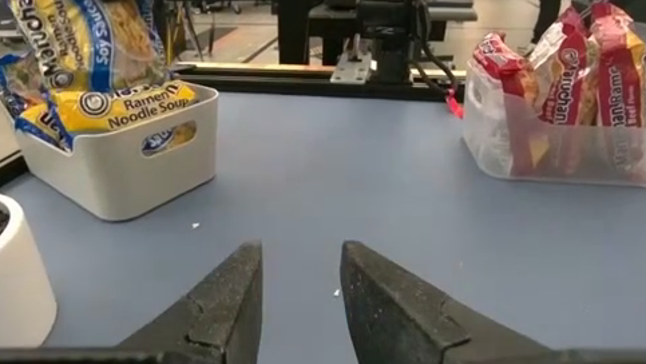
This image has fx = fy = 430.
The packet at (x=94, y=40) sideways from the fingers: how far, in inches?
left: 6.0 in
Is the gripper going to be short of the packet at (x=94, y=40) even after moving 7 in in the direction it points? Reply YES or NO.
YES
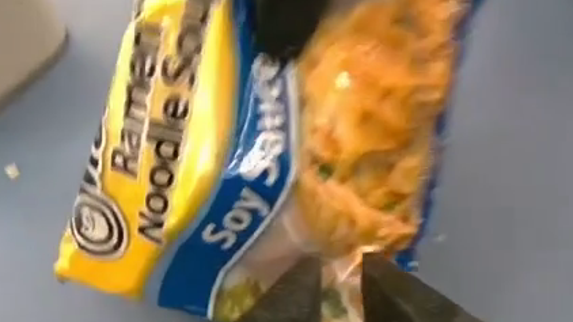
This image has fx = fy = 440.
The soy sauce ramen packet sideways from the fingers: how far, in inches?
left: 0.8 in
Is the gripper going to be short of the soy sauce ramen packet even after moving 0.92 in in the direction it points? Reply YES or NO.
NO
